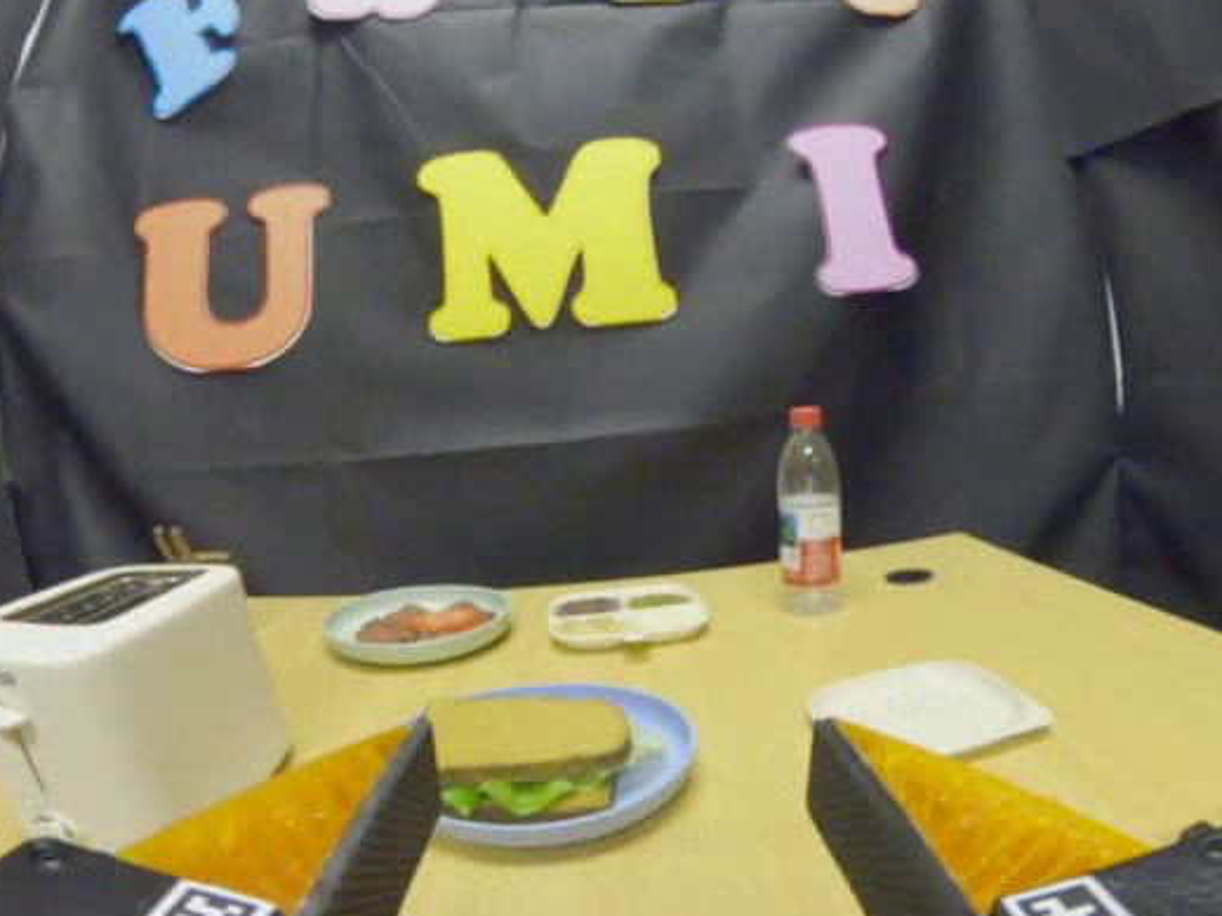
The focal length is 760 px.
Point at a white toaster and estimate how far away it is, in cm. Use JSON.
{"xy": [116, 698], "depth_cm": 26.6}
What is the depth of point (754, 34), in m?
1.106
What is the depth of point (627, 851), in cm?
33.5
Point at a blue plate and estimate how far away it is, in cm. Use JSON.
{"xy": [643, 787], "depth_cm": 38.6}
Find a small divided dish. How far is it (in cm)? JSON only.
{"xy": [627, 615], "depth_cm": 74.0}
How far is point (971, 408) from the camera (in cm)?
112.4
